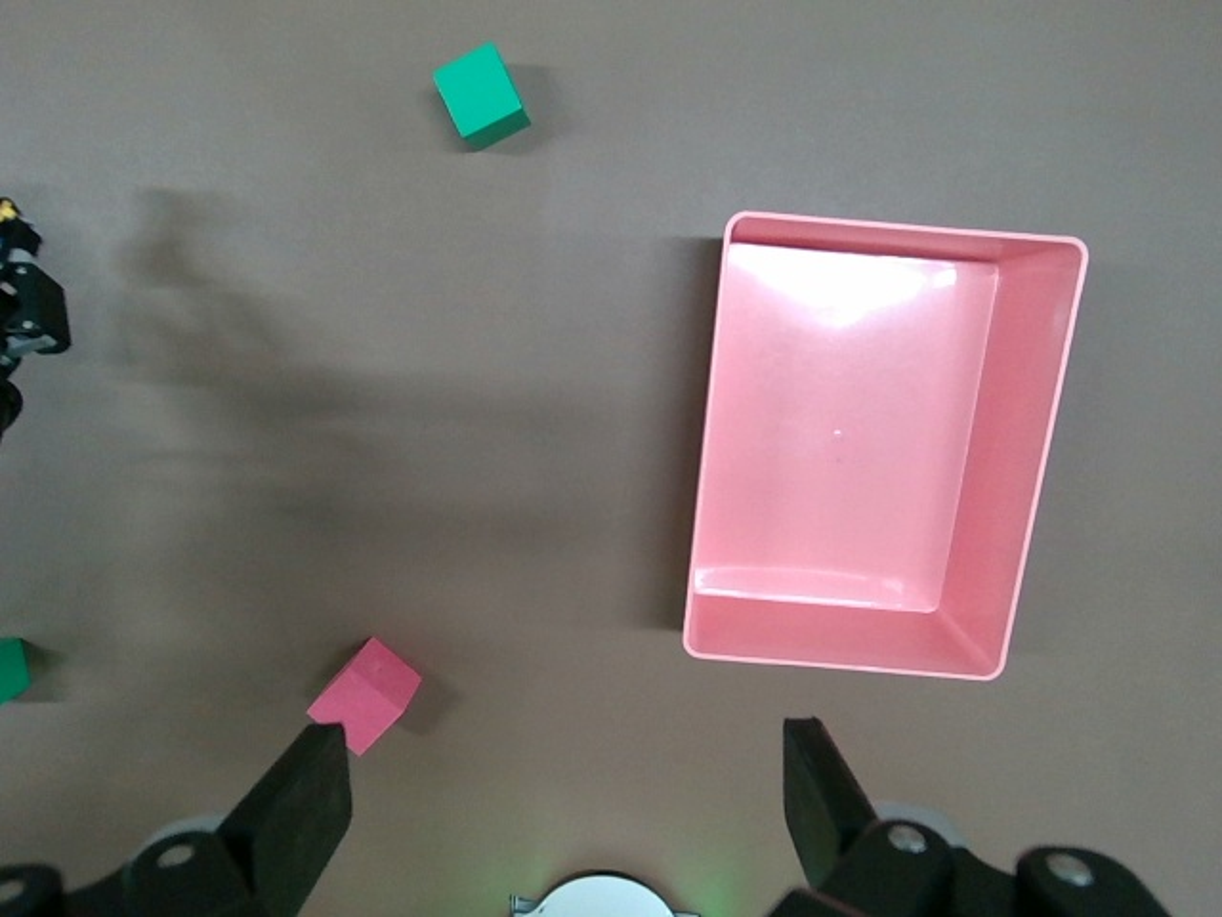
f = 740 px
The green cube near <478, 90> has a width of five centimetres.
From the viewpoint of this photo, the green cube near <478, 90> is fifty-two centimetres away.
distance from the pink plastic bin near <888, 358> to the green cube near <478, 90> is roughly thirty-seven centimetres
